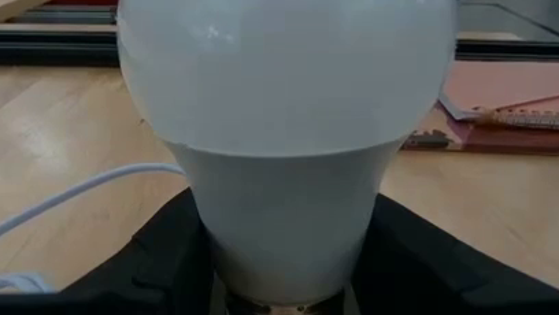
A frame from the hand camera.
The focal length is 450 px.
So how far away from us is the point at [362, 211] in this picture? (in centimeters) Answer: Looks like 7.9 centimeters.
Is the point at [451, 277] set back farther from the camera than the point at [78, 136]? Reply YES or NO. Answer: NO.
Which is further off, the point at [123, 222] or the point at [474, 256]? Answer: My answer is the point at [123, 222].
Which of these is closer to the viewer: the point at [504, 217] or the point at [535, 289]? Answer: The point at [535, 289] is closer.
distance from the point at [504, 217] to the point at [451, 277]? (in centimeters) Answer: Best guess: 21.1 centimeters.
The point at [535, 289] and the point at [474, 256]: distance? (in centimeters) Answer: roughly 1.0 centimeters
